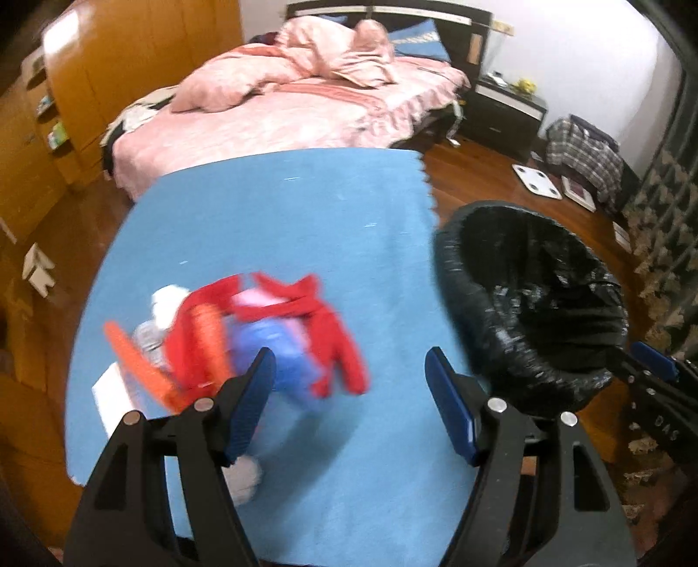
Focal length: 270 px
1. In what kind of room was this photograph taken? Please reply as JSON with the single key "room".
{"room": "bedroom"}
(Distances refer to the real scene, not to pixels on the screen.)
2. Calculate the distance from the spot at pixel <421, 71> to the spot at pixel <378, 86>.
Estimated: 56.5 centimetres.
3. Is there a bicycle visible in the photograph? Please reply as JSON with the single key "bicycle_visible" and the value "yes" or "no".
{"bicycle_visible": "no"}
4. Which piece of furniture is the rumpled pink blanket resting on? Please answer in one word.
Bed
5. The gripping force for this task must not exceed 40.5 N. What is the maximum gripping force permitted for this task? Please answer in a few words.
40.5 N
